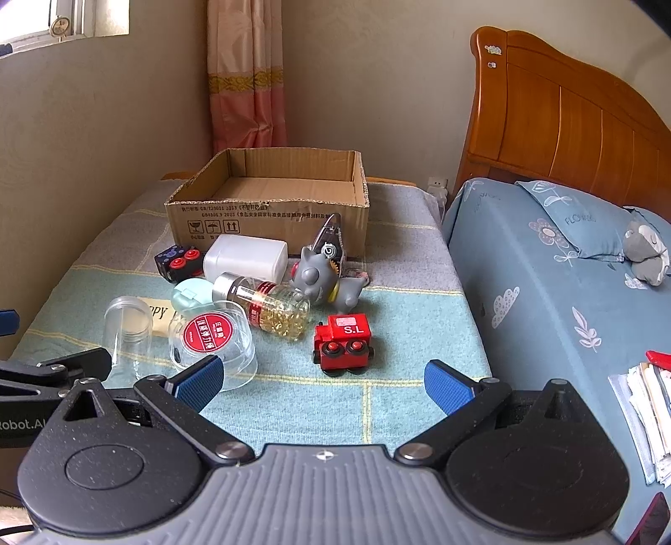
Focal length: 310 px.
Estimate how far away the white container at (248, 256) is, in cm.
35.1
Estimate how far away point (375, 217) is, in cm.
49.0
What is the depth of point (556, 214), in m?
0.763
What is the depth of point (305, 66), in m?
0.964
